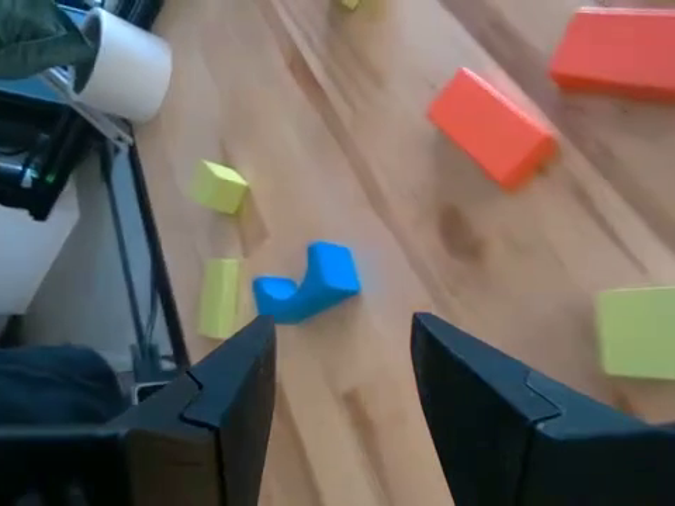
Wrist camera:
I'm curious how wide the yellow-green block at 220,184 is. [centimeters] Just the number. 4.0
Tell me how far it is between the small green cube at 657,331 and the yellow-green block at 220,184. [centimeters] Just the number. 28.2
